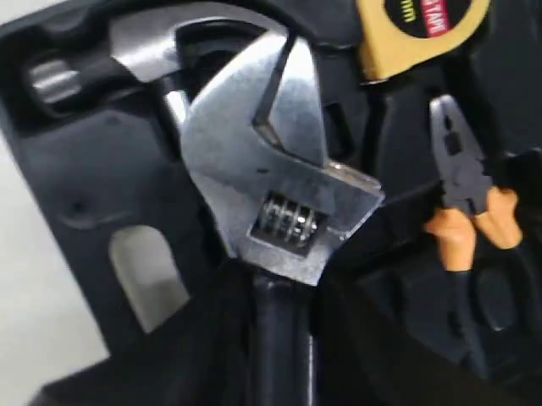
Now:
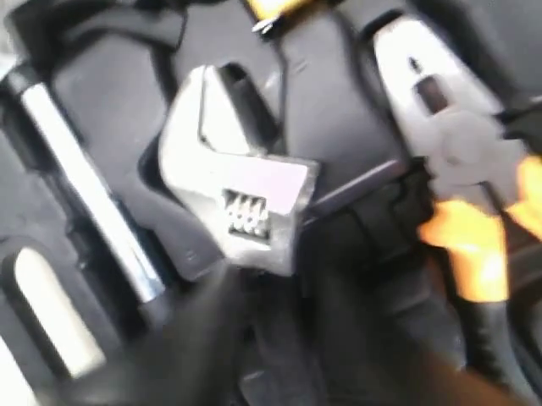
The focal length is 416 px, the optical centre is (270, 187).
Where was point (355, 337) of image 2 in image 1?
on the gripper
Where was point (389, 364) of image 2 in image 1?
on the gripper
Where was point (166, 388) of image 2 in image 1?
on the gripper
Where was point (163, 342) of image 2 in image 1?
on the gripper
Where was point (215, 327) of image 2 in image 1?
on the gripper
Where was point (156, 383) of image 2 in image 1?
on the gripper
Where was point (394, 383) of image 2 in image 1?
on the gripper
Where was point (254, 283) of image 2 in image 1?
on the gripper
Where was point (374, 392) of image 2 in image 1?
on the gripper
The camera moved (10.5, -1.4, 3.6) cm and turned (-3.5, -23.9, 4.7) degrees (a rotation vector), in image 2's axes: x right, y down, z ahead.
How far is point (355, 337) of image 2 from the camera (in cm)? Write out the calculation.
Same point in image 1: it moves with the camera, so can't triangulate
Depth ≈ 7.5 cm
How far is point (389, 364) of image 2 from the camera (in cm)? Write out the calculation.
Same point in image 1: it moves with the camera, so can't triangulate
Depth ≈ 6.7 cm
